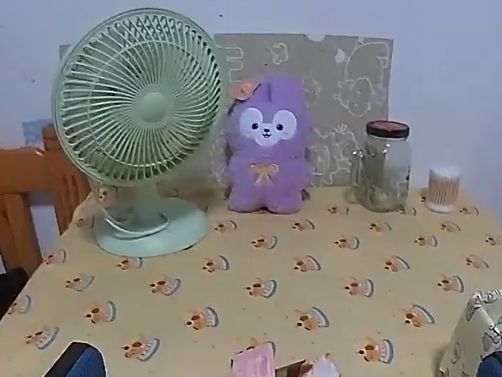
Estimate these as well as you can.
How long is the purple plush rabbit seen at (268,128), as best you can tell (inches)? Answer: 8.7
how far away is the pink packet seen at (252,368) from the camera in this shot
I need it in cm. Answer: 37.2
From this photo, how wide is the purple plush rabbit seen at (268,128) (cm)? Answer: 12.7
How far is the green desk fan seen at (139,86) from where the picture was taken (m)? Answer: 0.470
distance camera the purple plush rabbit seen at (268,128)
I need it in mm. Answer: 699
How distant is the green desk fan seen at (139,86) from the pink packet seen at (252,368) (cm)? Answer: 32.6
